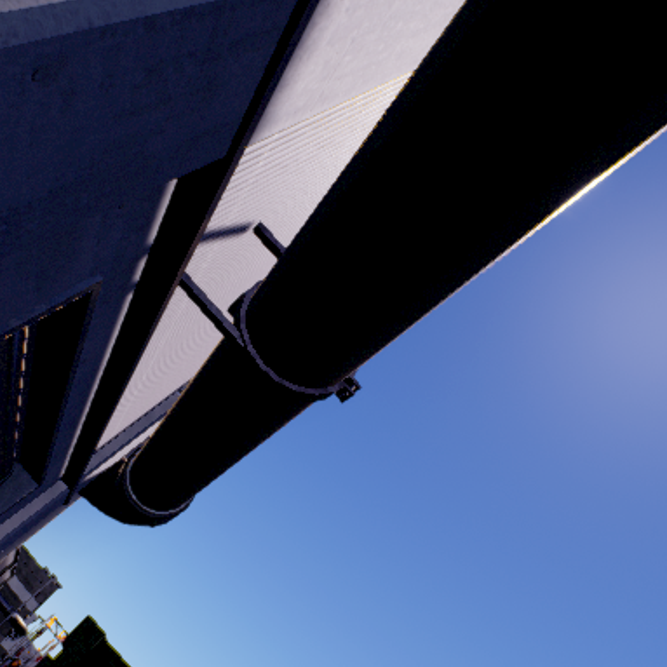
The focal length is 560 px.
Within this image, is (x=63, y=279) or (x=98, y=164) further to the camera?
(x=63, y=279)

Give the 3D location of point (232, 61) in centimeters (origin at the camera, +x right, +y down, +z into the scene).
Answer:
(-41, -105, 219)

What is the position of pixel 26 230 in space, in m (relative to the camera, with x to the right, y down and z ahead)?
(-1.15, -0.39, 1.95)

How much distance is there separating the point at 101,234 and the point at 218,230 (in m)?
1.53

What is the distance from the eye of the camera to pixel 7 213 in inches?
70.4

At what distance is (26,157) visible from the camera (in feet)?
5.44

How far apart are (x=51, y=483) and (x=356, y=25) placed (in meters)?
7.41

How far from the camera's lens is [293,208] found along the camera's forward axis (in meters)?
5.61

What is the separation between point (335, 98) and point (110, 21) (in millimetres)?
2038

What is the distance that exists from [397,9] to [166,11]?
5.83ft

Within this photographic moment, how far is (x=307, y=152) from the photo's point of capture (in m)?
4.55

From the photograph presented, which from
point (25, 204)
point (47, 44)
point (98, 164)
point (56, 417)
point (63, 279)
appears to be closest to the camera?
point (47, 44)

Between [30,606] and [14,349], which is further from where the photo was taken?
[30,606]

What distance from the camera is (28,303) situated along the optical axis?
9.38 feet

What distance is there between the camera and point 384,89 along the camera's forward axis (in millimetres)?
4798

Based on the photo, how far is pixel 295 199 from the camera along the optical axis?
540 centimetres

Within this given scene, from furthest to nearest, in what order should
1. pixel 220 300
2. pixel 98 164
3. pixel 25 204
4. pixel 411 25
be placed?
pixel 220 300 → pixel 411 25 → pixel 98 164 → pixel 25 204

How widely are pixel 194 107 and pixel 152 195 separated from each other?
0.93 metres

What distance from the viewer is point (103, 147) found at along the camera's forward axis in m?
1.94

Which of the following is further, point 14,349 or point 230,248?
point 230,248

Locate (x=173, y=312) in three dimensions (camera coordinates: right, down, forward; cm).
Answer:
(-159, -20, 527)

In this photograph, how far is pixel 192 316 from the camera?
19.7 ft

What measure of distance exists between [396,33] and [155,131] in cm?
183
